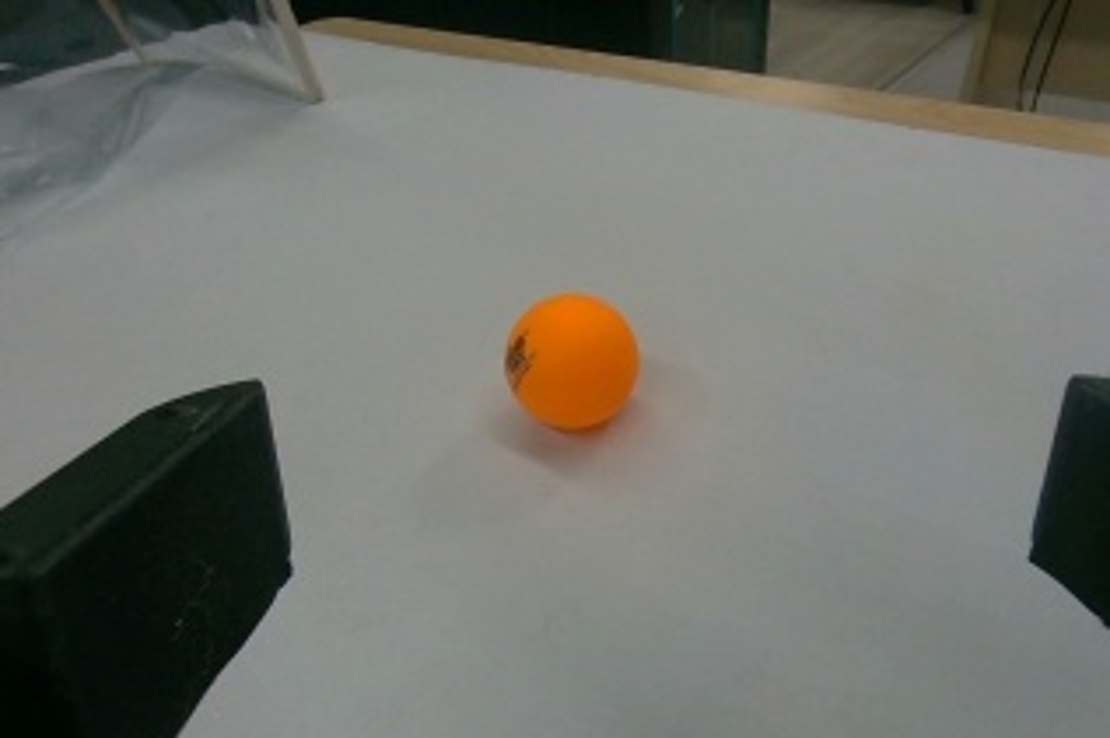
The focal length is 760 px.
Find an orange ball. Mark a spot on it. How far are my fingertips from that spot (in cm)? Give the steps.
Where the fingertips would meet: at (664, 463), depth ≈ 11.2 cm
Orange ball: at (572, 341), depth ≈ 21.4 cm
Ahead = object depth - fingertip depth = 21.4 - 11.2 = 10.2 cm
Right of the fingertips ≈ -1.8 cm
Down from the fingertips ≈ -2.8 cm
Straight-line distance = √(ahead² + right² + down²) = √(10.2² + (-1.8)² + (-2.8)²) = 10.7 cm
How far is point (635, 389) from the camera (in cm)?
24.9
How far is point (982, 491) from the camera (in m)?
0.206
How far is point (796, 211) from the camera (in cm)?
33.5
